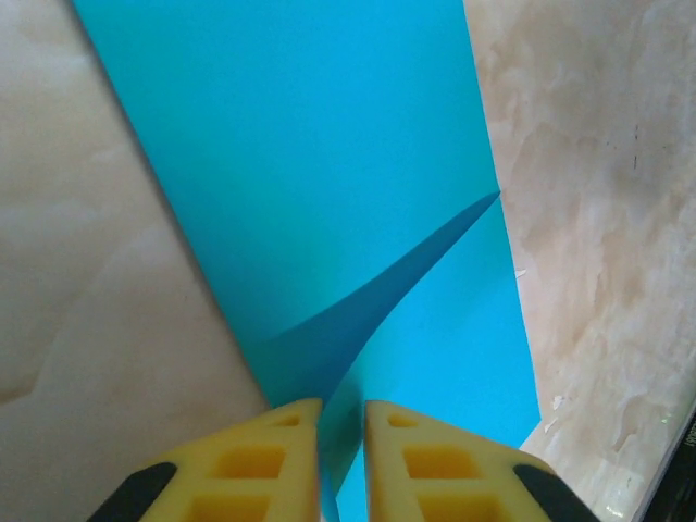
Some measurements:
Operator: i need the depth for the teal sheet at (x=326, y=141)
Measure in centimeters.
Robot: 9.6 centimeters
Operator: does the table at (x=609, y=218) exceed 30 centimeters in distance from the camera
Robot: No
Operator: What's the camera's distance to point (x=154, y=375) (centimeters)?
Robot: 8.0 centimeters
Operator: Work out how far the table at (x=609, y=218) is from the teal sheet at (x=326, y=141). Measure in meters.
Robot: 0.160 meters
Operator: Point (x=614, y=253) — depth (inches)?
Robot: 8.0 inches
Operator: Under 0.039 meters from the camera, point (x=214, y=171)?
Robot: No
